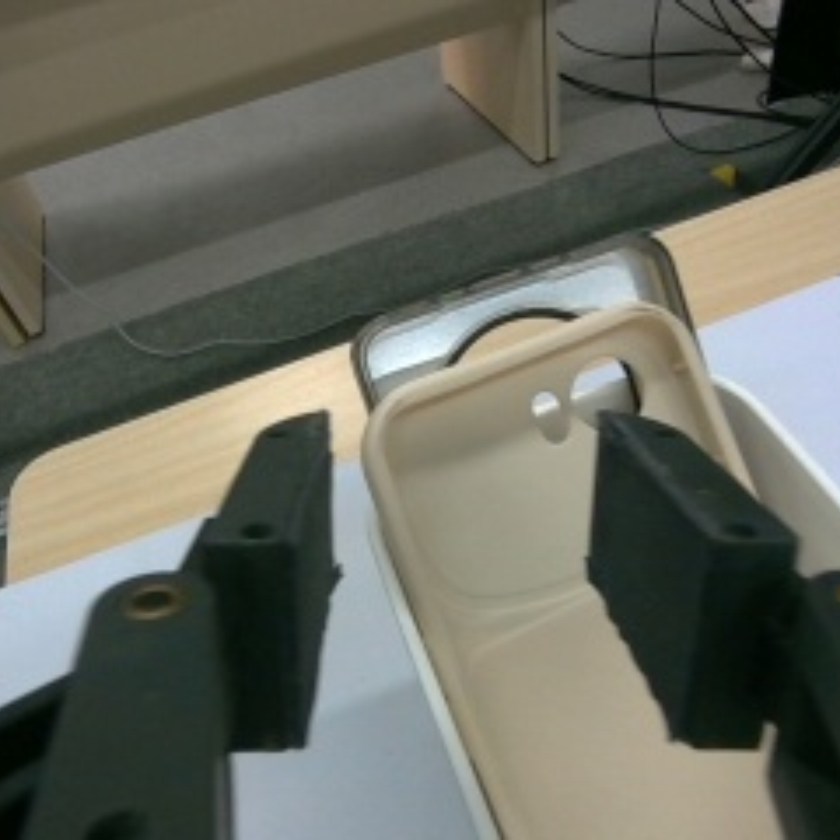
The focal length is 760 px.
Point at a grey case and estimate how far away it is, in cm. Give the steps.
Position in the image: (502, 306)
Opposite edges: (354, 357), (676, 273)
Size in pixels = sqrt((676 - 354)^2 + (357 - 273)^2) = 333 px
True size: about 7.8 cm
Distance = focal length * true size / size in pixels = 760 * 7.8 / 333 = 17.8 cm
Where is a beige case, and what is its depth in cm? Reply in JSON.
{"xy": [537, 593], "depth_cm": 17.5}
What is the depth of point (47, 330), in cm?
165.0
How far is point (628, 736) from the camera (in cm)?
16.7
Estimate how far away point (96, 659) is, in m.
0.062
